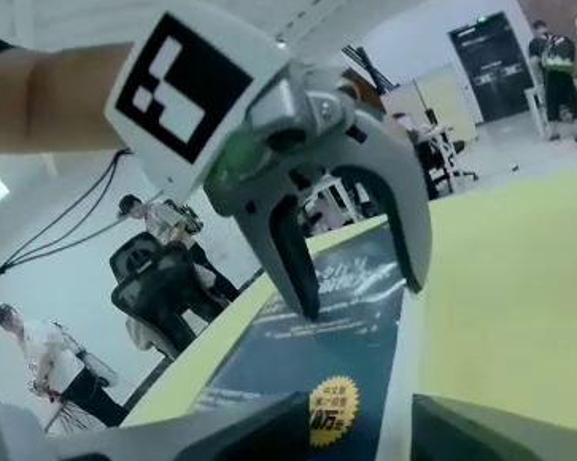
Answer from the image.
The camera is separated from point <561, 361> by 6.1 centimetres.
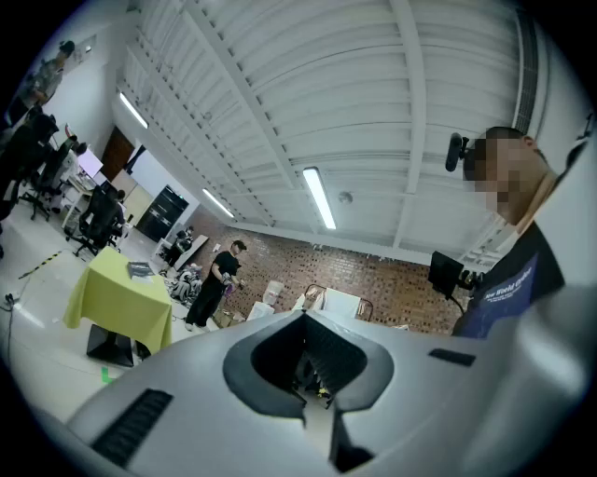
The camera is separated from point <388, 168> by 152.0 centimetres.
